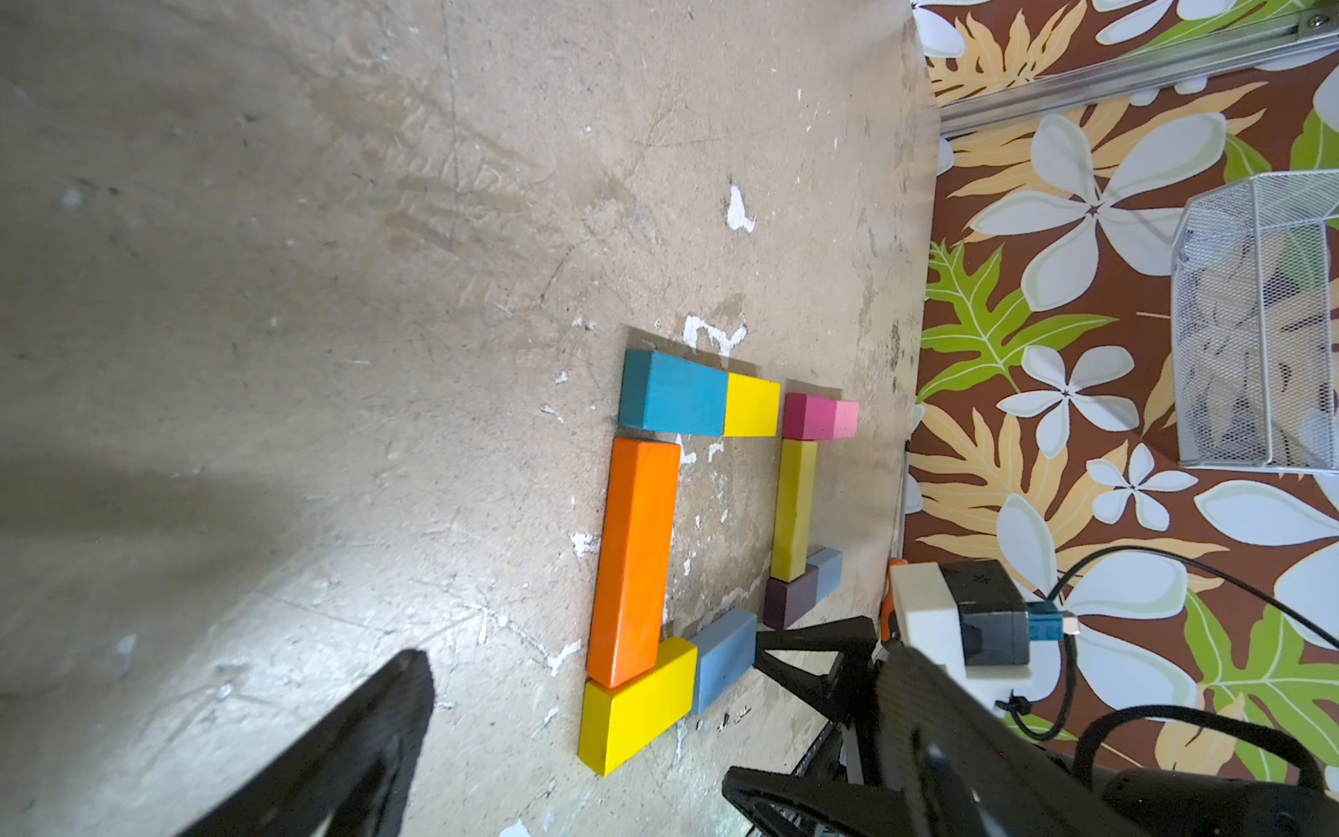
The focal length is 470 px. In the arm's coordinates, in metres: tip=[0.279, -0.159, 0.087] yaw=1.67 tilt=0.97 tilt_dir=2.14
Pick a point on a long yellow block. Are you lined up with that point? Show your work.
Long yellow block: at (750, 393)
Going straight down, the gripper lands at: (463, 574)
Offset right in the picture ≈ 0.150 m
Offset up in the picture ≈ 0.046 m
Picture right, in the arm's axes = (cos(yaw), sin(yaw)) = (cos(1.67), sin(1.67)) = (-0.099, 0.995)
Picture up, in the arm's axes = (-sin(yaw), cos(yaw)) = (-0.995, -0.099)
Move = offset right · picture right + offset up · picture up = 0.150 · (-0.099, 0.995) + 0.046 · (-0.995, -0.099) = (-0.061, 0.145) m
Goal = tip + move = (0.279, -0.159) + (-0.061, 0.145) = (0.218, -0.014) m
Length of the move = √((-0.061)² + 0.145²) = 0.157 m
Lined up (within 0.02 m)? 0.157 ≥ 0.02, so no
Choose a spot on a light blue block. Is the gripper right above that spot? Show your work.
Light blue block: at (825, 559)
Going straight down, the gripper lands at: (463, 574)
Offset right in the picture ≈ 0.296 m
Offset up in the picture ≈ -0.085 m, ignoring height (the point only appears above the landing spot because of the viewpoint)
Picture right, in the arm's axes = (cos(yaw), sin(yaw)) = (cos(1.67), sin(1.67)) = (-0.099, 0.995)
Picture up, in the arm's axes = (-sin(yaw), cos(yaw)) = (-0.995, -0.099)
Move = offset right · picture right + offset up · picture up = 0.296 · (-0.099, 0.995) + (-0.085) · (-0.995, -0.099) = (0.055, 0.303) m
Goal = tip + move = (0.279, -0.159) + (0.055, 0.303) = (0.334, 0.144) m
Length of the move = √(0.055² + 0.303²) = 0.308 m
Lined up (within 0.02 m)? 0.308 ≥ 0.02, so no
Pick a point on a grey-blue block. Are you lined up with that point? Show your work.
Grey-blue block: at (671, 399)
Going straight down, the gripper lands at: (463, 574)
Offset right in the picture ≈ 0.083 m
Offset up in the picture ≈ 0.047 m
Picture right, in the arm's axes = (cos(yaw), sin(yaw)) = (cos(1.67), sin(1.67)) = (-0.099, 0.995)
Picture up, in the arm's axes = (-sin(yaw), cos(yaw)) = (-0.995, -0.099)
Move = offset right · picture right + offset up · picture up = 0.083 · (-0.099, 0.995) + 0.047 · (-0.995, -0.099) = (-0.055, 0.078) m
Goal = tip + move = (0.279, -0.159) + (-0.055, 0.078) = (0.224, -0.081) m
Length of the move = √((-0.055)² + 0.078²) = 0.095 m
Lined up (within 0.02 m)? 0.095 ≥ 0.02, so no
